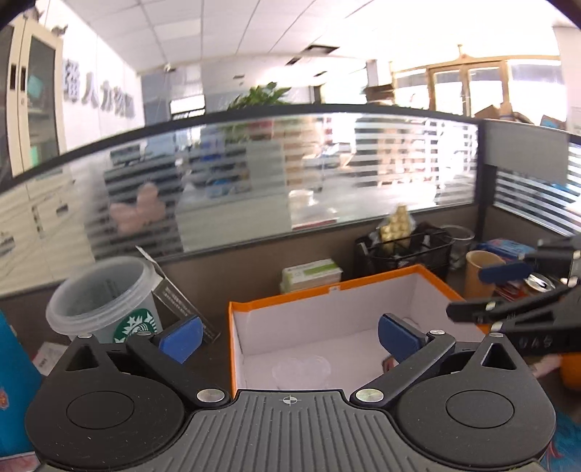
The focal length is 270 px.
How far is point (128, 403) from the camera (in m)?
0.049
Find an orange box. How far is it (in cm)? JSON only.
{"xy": [327, 291], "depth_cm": 36.5}
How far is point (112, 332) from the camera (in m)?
0.240
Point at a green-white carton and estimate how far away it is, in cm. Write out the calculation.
Pixel: (312, 276)
Edge pixels: (281, 280), (341, 269)
Size in pixels = √((341 − 281)² + (280 − 269)²) = 61 px
Real size ≈ 10.7 cm
Depth = focal length × real size / size in pixels = 270 × 10.7 / 61 = 47.4 cm
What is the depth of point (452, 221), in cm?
57.4
